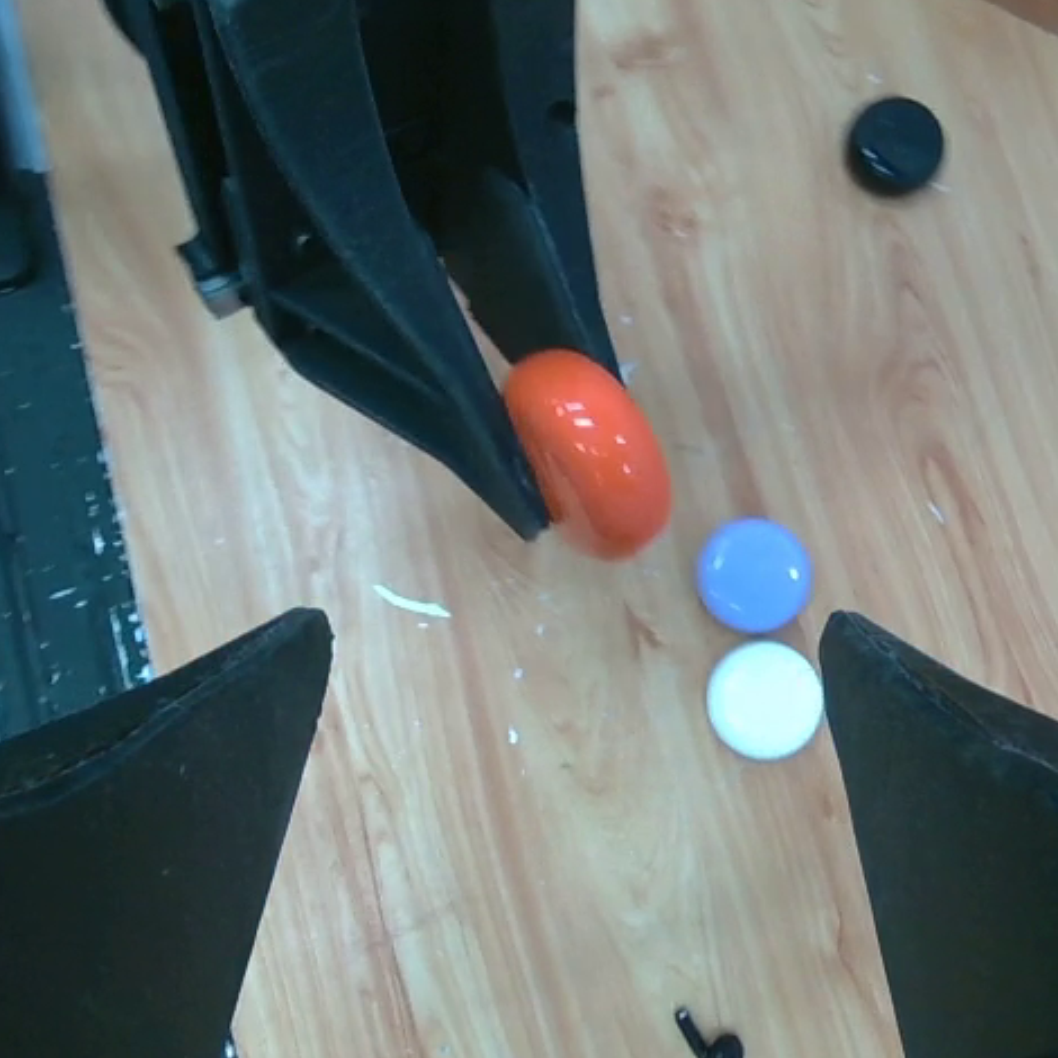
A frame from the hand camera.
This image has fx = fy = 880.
Width across the pale purple case at <752, 575>, please. Round it.

5 cm.

how far between the pale purple case at <752, 575> and the white case at <768, 696>
Round it.

5 cm.

